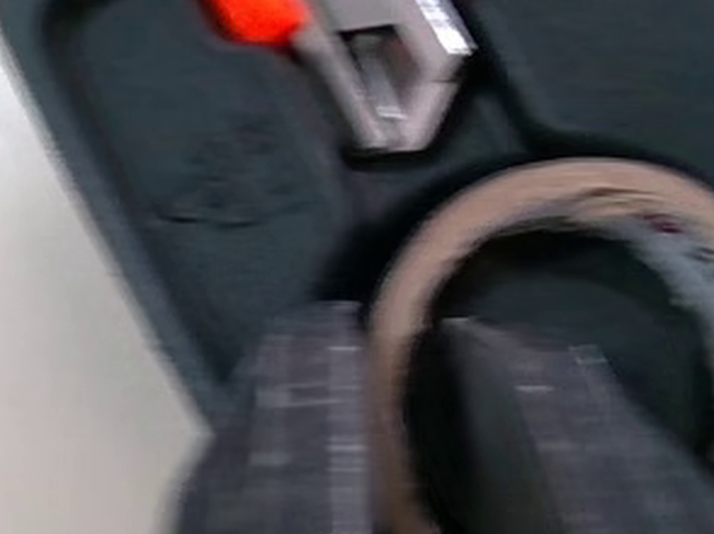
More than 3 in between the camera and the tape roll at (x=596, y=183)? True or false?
True
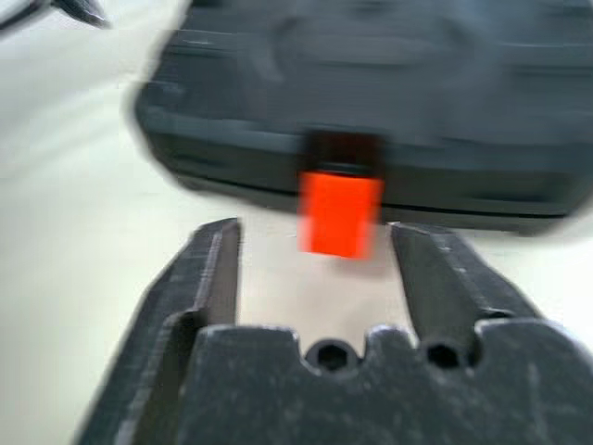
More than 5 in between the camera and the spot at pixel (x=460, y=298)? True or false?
False
